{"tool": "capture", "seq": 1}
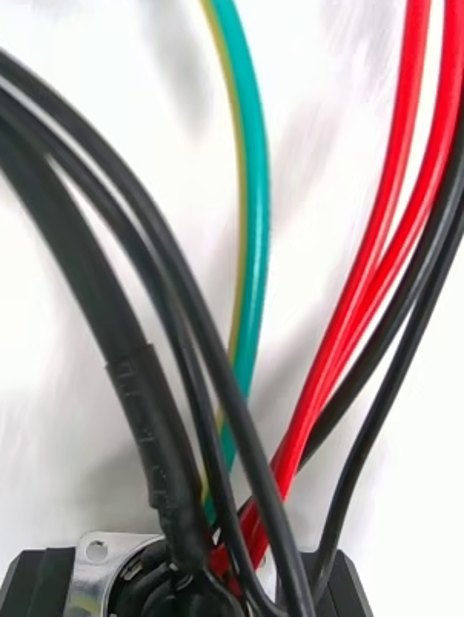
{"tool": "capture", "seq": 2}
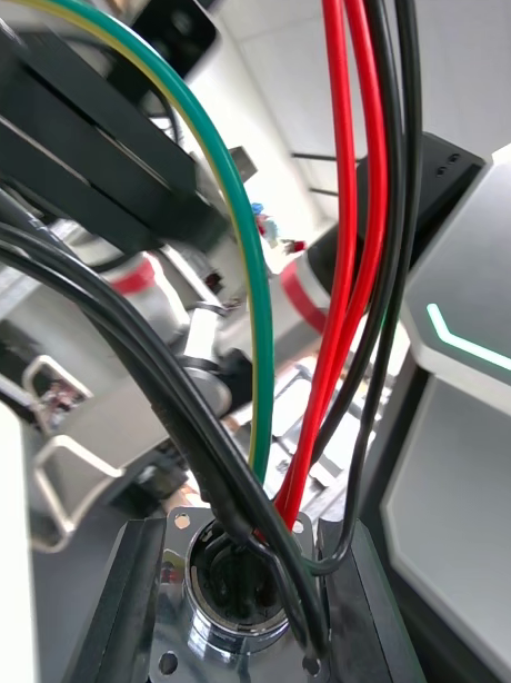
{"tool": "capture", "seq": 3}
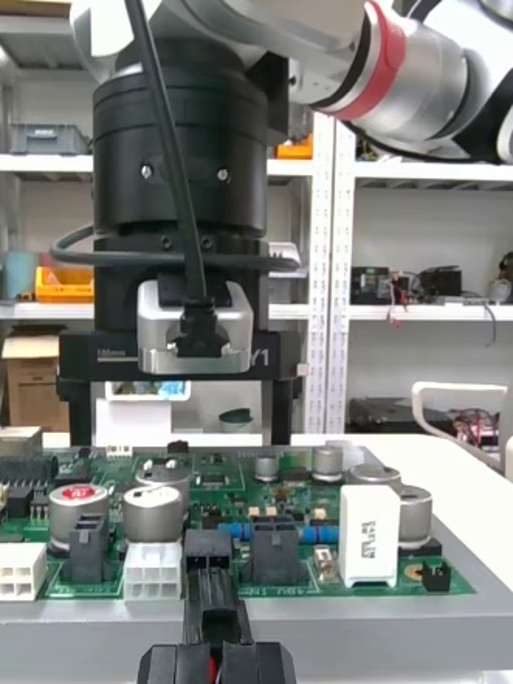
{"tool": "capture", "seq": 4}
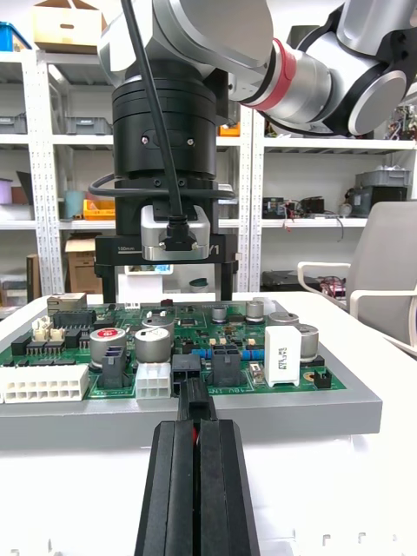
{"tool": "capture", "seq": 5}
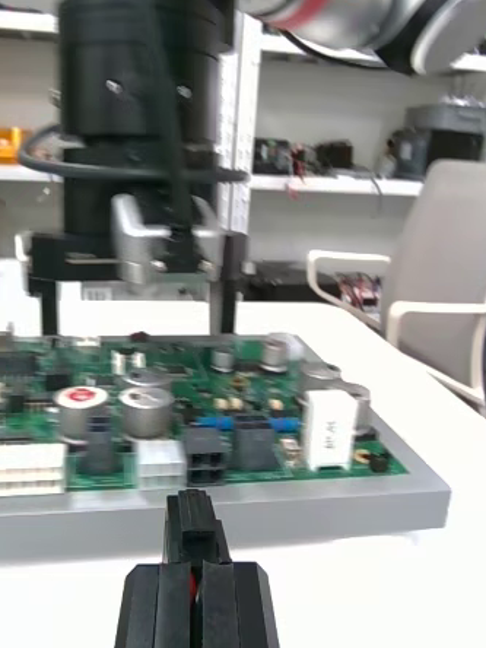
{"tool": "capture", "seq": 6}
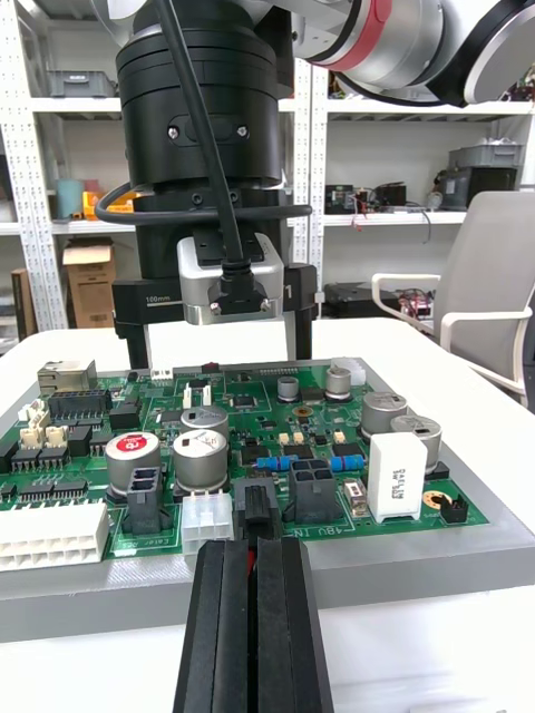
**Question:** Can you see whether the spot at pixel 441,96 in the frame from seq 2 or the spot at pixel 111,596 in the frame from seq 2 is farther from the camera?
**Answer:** The spot at pixel 441,96 in the frame from seq 2

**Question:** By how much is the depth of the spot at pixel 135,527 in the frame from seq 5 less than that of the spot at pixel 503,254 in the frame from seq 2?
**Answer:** 5.1cm

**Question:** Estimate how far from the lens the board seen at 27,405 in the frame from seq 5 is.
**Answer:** Approx. 22.0cm

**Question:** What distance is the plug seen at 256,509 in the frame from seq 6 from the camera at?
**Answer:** Approx. 11.9cm

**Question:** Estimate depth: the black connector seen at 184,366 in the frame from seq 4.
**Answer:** Approx. 14.0cm

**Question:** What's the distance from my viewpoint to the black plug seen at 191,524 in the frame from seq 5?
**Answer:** Approx. 11.9cm

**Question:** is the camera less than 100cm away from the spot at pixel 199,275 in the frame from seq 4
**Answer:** No

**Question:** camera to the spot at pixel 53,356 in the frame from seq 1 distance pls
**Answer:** Approx. 8.6cm

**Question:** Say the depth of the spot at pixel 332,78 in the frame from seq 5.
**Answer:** Approx. 278.2cm

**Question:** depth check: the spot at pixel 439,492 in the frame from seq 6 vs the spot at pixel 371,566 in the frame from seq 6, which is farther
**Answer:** The spot at pixel 439,492 in the frame from seq 6

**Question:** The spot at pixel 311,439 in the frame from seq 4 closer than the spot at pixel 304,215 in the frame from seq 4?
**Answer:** Yes

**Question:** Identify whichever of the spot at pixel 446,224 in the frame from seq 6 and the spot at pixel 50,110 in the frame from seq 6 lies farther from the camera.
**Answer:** The spot at pixel 446,224 in the frame from seq 6

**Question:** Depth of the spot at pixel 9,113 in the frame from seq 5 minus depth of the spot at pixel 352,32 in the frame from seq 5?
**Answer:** Approx. 204.8cm

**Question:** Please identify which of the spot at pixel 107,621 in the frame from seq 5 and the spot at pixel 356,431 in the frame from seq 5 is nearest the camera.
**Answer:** The spot at pixel 107,621 in the frame from seq 5

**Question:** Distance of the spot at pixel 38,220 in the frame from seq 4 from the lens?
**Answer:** Approx. 223.9cm

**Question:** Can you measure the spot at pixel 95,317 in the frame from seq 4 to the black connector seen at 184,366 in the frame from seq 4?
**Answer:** Approx. 11.9cm

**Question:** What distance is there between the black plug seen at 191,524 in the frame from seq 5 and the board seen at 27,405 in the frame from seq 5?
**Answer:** Approx. 12.6cm

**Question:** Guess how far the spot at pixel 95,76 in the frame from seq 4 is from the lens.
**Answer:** Approx. 236.4cm

